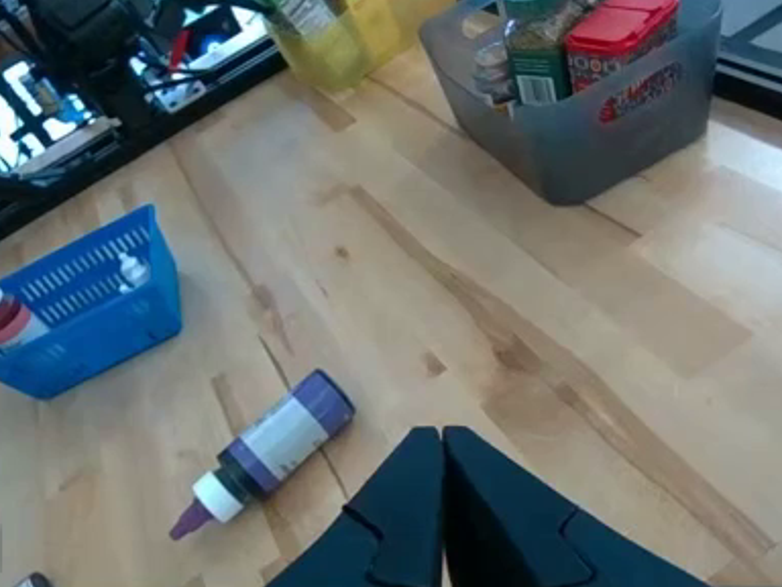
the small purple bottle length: 0.121 meters.
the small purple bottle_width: 0.034 meters.
